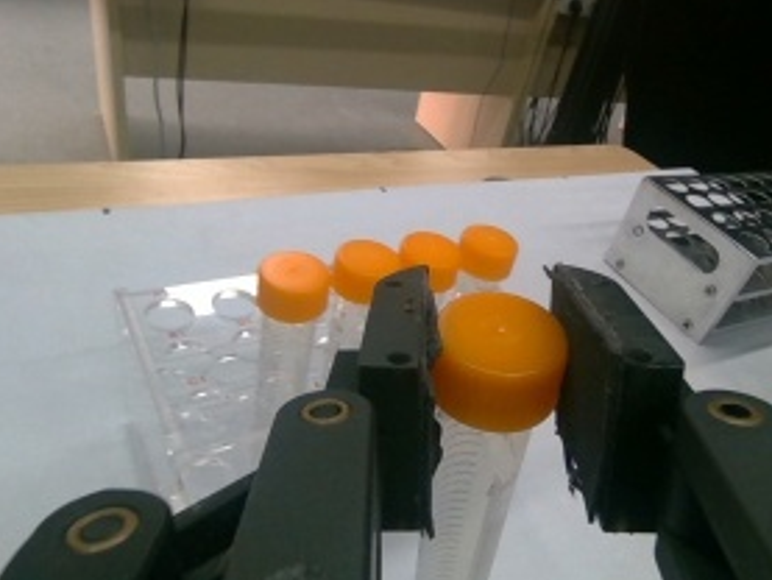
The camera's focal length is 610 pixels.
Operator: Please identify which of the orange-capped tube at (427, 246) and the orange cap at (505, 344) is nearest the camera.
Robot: orange cap
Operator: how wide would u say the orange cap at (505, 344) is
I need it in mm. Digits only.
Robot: 19
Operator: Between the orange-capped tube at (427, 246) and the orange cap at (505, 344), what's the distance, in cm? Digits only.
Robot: 10.4
